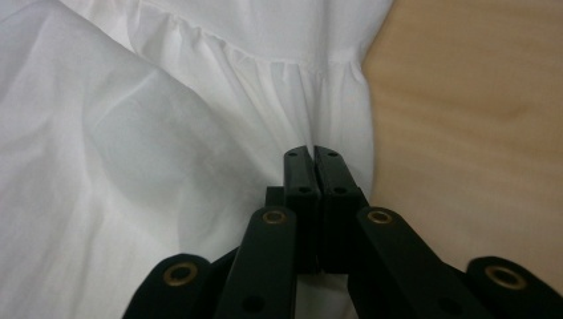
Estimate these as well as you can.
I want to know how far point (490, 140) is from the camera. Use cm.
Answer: 12.4
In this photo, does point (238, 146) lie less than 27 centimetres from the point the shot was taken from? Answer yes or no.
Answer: Yes
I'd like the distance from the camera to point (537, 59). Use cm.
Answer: 13.7
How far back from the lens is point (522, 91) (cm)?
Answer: 12.9
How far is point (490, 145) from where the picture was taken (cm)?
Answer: 12.4
